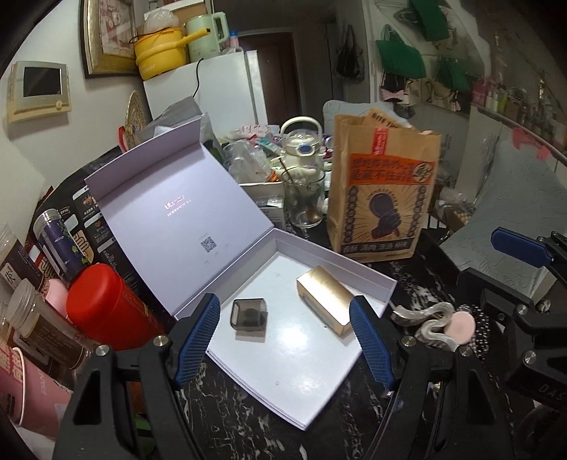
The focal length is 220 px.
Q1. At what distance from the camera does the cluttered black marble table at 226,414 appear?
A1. around 21 centimeters

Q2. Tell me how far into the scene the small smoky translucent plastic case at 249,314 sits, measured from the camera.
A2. around 28 centimeters

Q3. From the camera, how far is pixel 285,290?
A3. around 34 centimeters

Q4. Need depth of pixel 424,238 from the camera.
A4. around 39 centimeters

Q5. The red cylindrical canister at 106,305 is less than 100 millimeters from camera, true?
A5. nope

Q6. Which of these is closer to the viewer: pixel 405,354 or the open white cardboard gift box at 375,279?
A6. pixel 405,354

